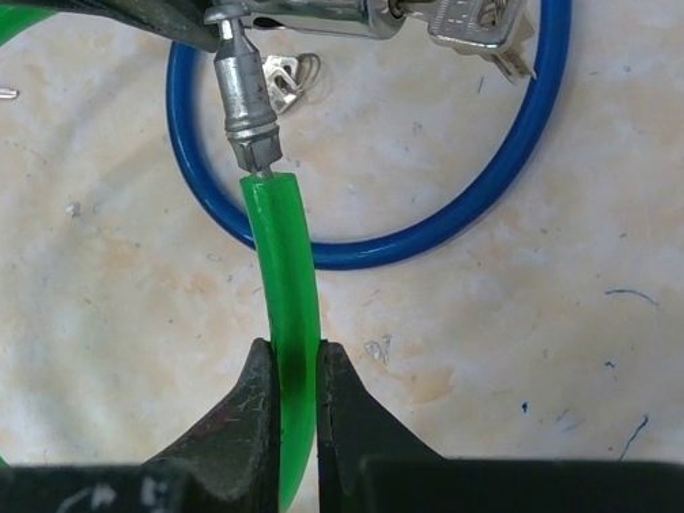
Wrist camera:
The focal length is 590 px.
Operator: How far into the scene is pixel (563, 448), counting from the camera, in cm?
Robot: around 22.4 cm
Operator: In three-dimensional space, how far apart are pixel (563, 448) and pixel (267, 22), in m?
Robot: around 0.187 m
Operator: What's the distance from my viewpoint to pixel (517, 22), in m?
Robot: around 0.109 m
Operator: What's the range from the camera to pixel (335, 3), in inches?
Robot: around 4.4 in
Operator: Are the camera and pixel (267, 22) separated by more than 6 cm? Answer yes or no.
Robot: yes
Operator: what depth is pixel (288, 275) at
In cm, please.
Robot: around 13.1 cm
